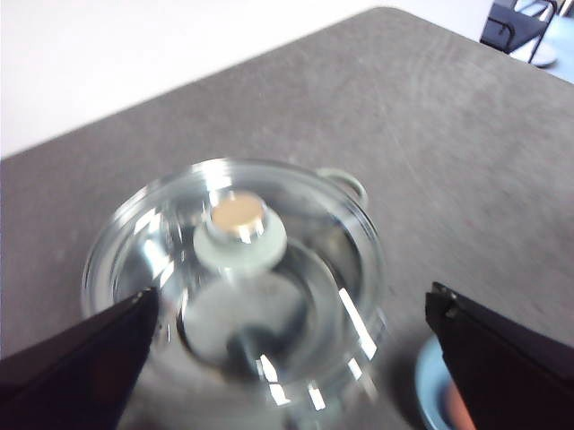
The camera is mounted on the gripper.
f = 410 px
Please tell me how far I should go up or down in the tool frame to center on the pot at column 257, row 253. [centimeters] 5.7 down
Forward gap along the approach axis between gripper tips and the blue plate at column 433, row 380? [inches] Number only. 7.5
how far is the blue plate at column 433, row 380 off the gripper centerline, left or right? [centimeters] 13.1 right
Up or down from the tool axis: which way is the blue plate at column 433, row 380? down
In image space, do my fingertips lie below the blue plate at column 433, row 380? no
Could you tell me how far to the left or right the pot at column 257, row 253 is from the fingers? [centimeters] 2.6 left
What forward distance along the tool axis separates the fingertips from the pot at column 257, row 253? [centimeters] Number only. 15.2
